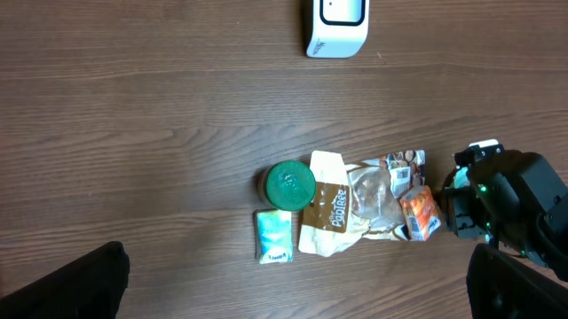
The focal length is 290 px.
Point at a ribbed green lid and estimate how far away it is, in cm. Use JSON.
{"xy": [290, 181], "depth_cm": 36.9}
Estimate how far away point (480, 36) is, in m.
0.572
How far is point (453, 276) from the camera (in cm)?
50.8
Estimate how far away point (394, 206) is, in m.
0.464
